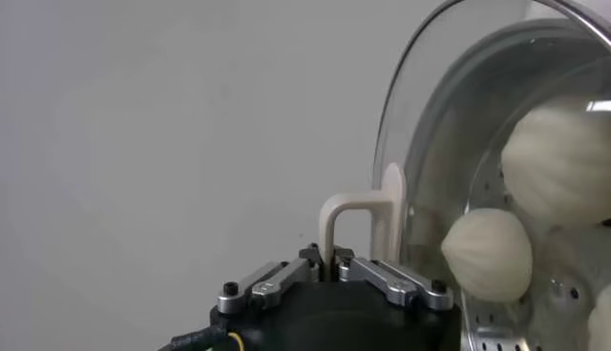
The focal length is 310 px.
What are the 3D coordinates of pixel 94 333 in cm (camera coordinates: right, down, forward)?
(-39.3, 28.3, 56.8)

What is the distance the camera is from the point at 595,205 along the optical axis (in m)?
0.168

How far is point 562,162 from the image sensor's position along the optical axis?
168mm

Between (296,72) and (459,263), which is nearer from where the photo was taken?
(459,263)

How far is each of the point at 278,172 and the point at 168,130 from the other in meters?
0.196

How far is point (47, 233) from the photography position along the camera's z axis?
54.7 cm

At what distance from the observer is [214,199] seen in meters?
0.524

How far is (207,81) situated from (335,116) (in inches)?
8.40

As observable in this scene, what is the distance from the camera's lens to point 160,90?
51.0cm

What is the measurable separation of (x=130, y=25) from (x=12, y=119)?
261mm

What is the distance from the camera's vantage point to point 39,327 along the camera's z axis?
1.862 ft

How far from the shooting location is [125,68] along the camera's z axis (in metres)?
0.508

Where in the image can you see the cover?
(406,144)

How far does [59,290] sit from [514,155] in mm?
717

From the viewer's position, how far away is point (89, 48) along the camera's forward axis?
50.6cm

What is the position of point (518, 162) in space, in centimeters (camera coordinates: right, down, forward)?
(12.6, -0.9, 18.6)

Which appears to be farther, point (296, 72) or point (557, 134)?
point (296, 72)

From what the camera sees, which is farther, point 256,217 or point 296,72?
point 256,217
